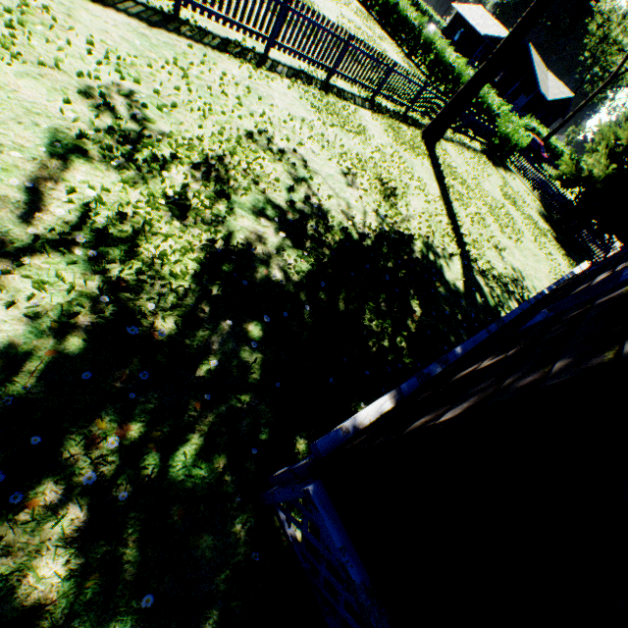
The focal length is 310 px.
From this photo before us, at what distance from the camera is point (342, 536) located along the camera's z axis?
2041mm

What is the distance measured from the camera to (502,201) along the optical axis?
50.2 ft

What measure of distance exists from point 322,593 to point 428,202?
949cm

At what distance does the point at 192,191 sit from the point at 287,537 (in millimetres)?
4336

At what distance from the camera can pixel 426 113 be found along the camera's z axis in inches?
575

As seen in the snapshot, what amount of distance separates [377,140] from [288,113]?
3.70 m

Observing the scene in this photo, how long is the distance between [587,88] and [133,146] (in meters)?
104

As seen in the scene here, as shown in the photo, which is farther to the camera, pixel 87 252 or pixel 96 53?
pixel 96 53

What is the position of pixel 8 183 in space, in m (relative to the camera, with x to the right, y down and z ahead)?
(-3.09, -1.32, 3.18)

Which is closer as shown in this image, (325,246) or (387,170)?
(325,246)

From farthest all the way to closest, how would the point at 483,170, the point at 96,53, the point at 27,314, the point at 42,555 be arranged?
the point at 483,170 > the point at 96,53 > the point at 27,314 > the point at 42,555

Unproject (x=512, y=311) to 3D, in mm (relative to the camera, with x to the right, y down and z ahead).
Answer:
(3552, -44, 5613)

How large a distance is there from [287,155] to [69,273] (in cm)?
483

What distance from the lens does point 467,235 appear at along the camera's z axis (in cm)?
984

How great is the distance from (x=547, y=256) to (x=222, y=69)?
48.3ft

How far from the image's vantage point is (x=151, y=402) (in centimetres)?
280

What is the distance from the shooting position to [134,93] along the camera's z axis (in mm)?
4938

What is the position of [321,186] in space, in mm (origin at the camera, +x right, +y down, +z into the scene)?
(153, -2646, 6539)

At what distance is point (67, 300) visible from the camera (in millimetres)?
2900

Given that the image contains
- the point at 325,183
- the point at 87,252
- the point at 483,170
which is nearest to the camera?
the point at 87,252

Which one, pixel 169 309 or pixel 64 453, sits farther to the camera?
pixel 169 309

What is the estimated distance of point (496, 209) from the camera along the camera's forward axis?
13.7 metres

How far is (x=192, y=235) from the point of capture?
13.2 feet
